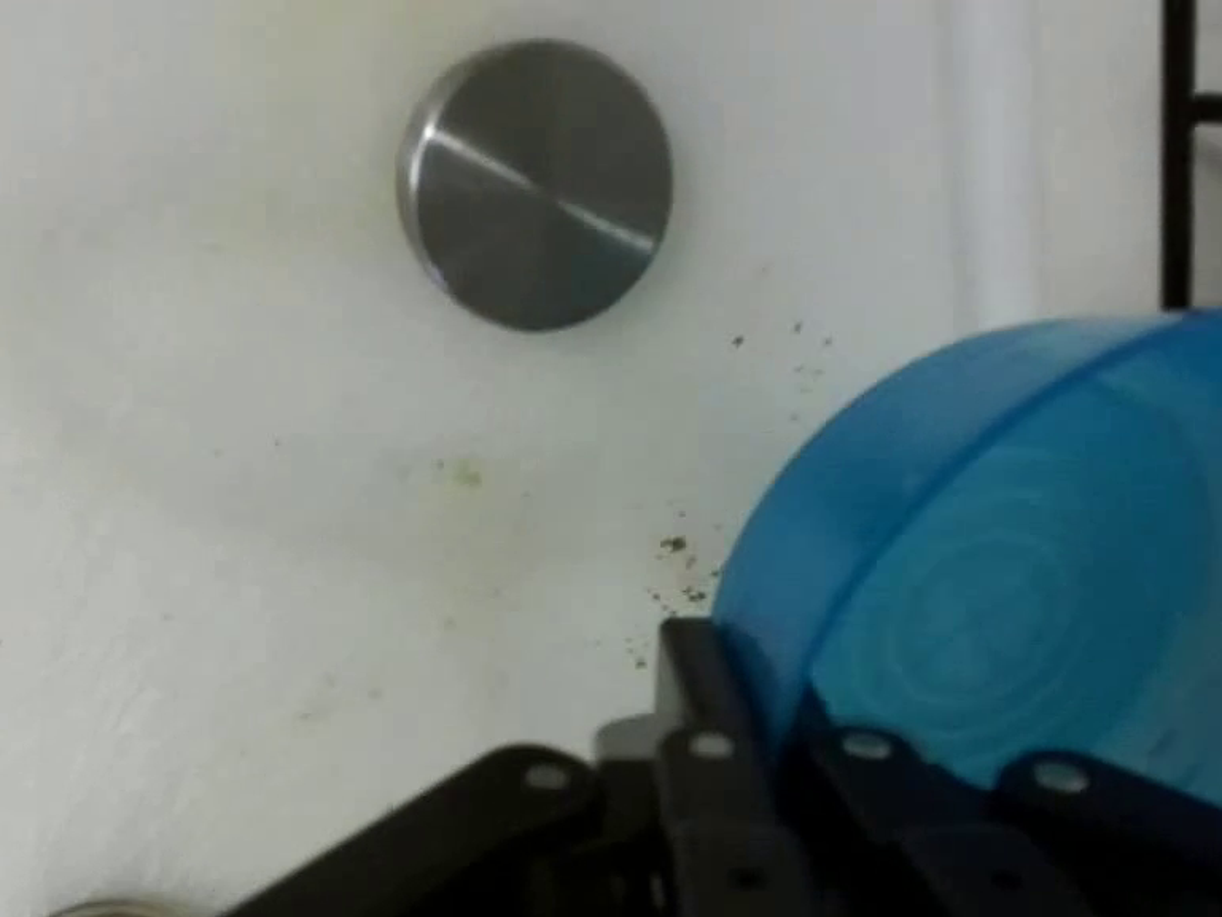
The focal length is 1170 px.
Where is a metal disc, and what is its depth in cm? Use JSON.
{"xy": [533, 177], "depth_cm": 18.6}
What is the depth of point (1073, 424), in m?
0.18
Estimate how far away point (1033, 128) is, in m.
0.22
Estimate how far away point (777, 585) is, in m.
0.15
